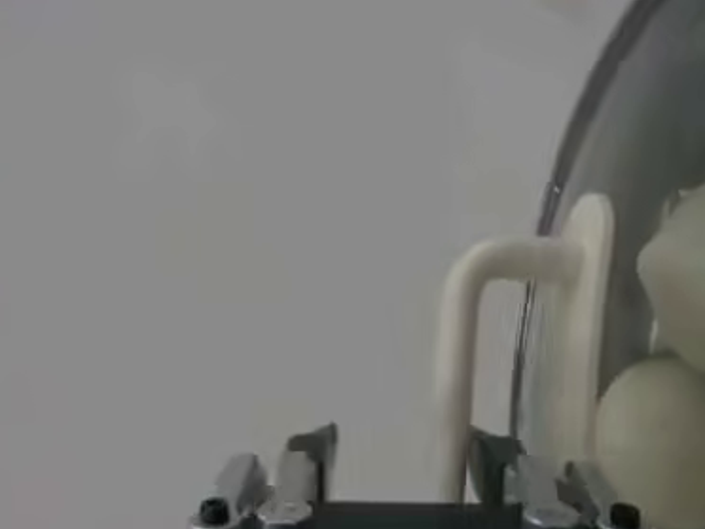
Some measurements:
Prompt: Where along the depth axis is pixel (387, 467), counting from the camera?
(A) 50.4 centimeters
(B) 23.2 centimeters
Response: A

Prompt: Pixel (387, 232) is how far from the camera?
(A) 27.3 centimeters
(B) 53.9 centimeters
Response: B

Prompt: What's the z-distance of pixel (408, 484) from the camera?
(A) 50.2 centimeters
(B) 78.3 centimeters
Response: A

Prompt: So how far away from us is pixel (118, 97) in this picture?
(A) 55.9 centimeters
(B) 111.9 centimeters
Response: A

Prompt: Using depth, how far is pixel (408, 484) from pixel (67, 461)?
(A) 57.4 centimeters
(B) 27.7 centimeters
(C) 118.9 centimeters
(D) 13.3 centimeters
Response: B

Prompt: What's the straight distance from pixel (118, 97) over to pixel (400, 336)?
(A) 32.1 centimeters
(B) 16.9 centimeters
Response: A

Prompt: How far into the scene is pixel (162, 361), counting from the camera?
(A) 167.0 centimeters
(B) 51.6 centimeters
(C) 92.8 centimeters
Response: B

Prompt: Checking: how far is pixel (400, 336) from my camera right now?
(A) 12.8 centimeters
(B) 32.7 centimeters
(C) 52.3 centimeters
(D) 20.5 centimeters
Response: C

